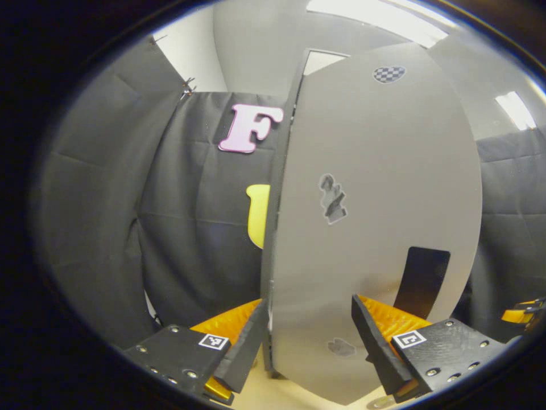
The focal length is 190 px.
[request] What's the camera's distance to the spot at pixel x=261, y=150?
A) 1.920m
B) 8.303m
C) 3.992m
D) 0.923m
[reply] D)
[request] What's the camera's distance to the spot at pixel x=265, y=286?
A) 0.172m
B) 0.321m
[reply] B)
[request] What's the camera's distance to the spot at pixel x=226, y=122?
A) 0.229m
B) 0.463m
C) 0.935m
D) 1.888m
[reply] C)
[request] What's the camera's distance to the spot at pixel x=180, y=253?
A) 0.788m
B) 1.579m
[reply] A)
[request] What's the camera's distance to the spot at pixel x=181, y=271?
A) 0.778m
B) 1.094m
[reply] A)
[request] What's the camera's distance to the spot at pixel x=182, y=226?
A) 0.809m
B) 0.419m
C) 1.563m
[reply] A)
